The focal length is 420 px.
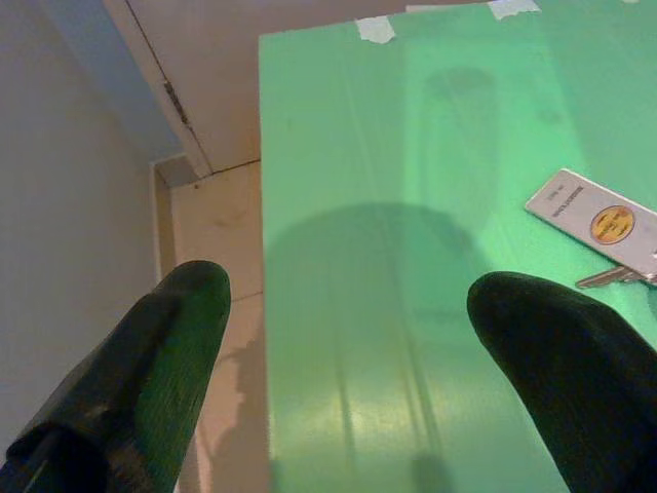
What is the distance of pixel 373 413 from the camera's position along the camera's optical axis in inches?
8.37

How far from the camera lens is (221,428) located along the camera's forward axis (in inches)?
28.40

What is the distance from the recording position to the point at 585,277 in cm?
24.2

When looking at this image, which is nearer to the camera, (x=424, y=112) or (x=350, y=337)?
(x=350, y=337)

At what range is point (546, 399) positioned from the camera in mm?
76

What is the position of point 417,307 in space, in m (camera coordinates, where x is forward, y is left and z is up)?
(0.242, -0.049, -0.035)

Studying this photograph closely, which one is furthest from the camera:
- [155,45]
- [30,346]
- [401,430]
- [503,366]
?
[155,45]

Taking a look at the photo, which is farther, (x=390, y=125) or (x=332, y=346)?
(x=390, y=125)

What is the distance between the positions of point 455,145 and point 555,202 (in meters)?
0.08

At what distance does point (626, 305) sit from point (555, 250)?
0.05 meters

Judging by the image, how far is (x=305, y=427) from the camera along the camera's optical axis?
8.34 inches

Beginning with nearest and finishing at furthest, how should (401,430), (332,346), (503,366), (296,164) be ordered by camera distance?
(503,366)
(401,430)
(332,346)
(296,164)

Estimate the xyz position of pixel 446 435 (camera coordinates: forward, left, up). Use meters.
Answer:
(0.202, -0.056, -0.092)

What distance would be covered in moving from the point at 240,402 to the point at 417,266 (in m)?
0.59

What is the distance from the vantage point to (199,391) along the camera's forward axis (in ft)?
0.27

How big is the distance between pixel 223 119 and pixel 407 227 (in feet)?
2.38

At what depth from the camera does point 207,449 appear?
705mm

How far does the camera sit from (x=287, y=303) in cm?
25.2

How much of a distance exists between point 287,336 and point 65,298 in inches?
16.10

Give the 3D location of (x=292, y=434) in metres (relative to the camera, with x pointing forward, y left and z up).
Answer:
(0.211, 0.021, -0.096)

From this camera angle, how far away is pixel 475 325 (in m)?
0.10

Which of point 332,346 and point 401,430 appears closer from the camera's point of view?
point 401,430

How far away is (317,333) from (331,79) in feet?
0.77
